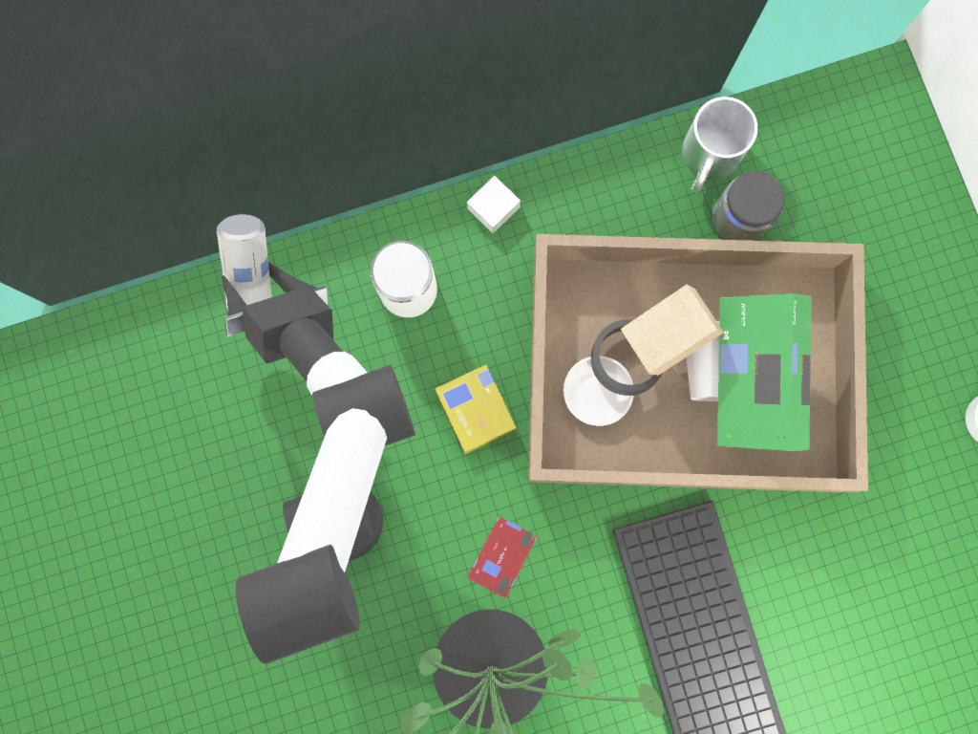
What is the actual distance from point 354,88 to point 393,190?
1.738 ft

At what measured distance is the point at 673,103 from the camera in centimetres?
220.7

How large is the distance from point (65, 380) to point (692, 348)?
789mm

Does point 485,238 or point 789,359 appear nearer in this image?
point 789,359

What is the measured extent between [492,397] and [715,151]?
1.438 feet

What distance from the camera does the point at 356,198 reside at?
2.14 m

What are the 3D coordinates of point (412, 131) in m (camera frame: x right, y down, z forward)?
(-0.138, -0.421, 1.890)

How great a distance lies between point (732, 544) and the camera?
51.81 inches

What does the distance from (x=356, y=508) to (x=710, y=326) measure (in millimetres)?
492

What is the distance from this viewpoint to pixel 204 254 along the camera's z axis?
2175mm

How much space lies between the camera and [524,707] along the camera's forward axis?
117.7cm

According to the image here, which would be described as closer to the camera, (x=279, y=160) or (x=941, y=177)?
(x=941, y=177)

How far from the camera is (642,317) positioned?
49.00 inches

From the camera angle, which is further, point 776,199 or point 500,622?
point 776,199

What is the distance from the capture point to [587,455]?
1330 millimetres

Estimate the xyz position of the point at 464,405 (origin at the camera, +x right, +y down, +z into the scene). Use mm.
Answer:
(-30, 48, 1317)

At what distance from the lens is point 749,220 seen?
1.28m
